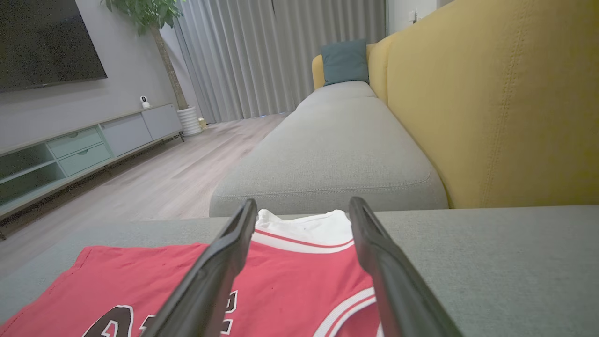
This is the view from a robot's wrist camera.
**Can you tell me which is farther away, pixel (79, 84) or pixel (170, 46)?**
Pixel (170, 46)

